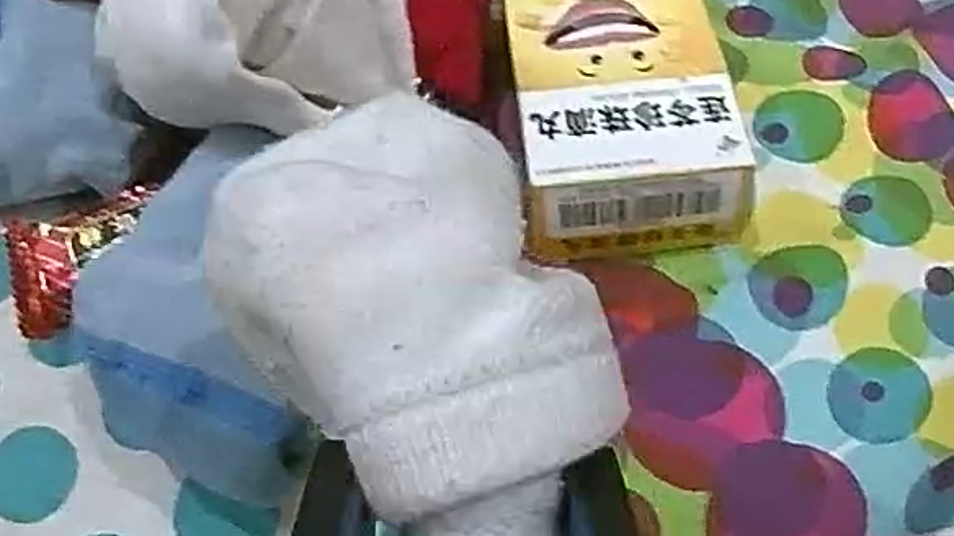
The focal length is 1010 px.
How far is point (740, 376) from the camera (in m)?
0.214
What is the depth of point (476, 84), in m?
0.247
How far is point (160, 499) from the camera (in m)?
0.208
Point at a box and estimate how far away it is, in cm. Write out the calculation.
Position in the image: (631, 131)
Edge pixels: (516, 104), (731, 79)
Size in the image = sqrt((731 - 516)**2 + (104 - 79)**2) = 216 px
Actual size ~ 5.0 cm
Distance = focal length * actual size / size in the image = 1010 * 5.0 / 216 = 23.4 cm
